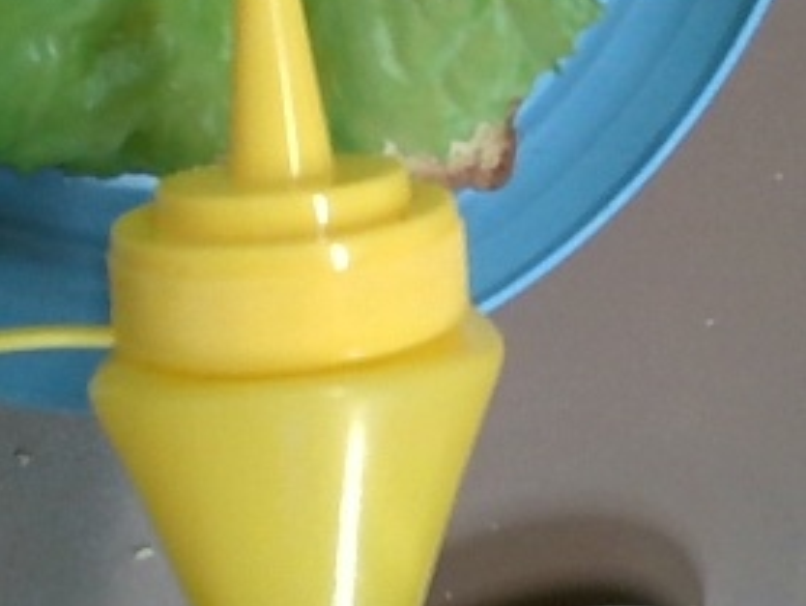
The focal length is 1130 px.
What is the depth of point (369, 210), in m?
0.112
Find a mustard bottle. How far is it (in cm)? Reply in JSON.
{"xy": [291, 389], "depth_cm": 10.3}
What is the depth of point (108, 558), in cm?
24.4
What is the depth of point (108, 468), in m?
0.232
